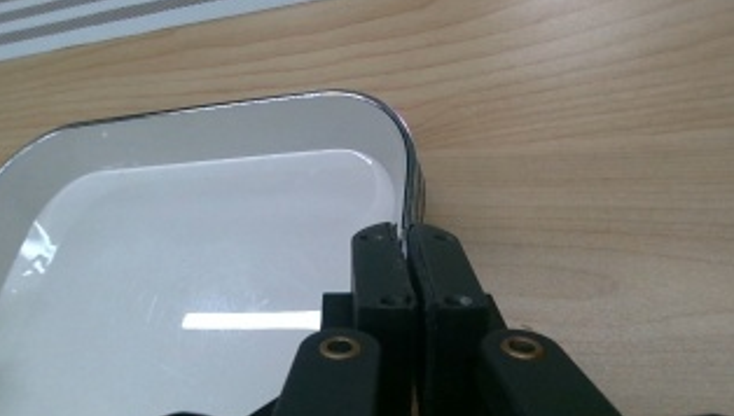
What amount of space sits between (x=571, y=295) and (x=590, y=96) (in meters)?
0.07

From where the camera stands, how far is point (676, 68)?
0.518 ft

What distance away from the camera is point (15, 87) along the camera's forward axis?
0.881ft

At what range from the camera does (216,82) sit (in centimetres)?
22.0

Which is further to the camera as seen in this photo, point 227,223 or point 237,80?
point 237,80

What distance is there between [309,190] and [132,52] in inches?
5.96

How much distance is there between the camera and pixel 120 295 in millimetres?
164

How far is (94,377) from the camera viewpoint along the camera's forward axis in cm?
14.6

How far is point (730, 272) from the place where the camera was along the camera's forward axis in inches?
4.79

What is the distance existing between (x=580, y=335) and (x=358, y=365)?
3.16 inches

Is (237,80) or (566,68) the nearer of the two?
(566,68)

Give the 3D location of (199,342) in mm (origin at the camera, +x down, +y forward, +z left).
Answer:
(38, 140, 47)

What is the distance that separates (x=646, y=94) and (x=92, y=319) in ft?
0.61

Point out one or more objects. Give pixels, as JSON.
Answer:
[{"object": "thin wall", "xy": [403, 176]}]

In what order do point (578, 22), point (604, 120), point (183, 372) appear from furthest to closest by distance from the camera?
point (578, 22) → point (604, 120) → point (183, 372)

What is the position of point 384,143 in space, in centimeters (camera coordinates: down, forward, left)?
(-1.8, 14.7, -0.5)

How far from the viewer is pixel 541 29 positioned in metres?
0.18

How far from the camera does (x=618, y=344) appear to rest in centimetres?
12.0
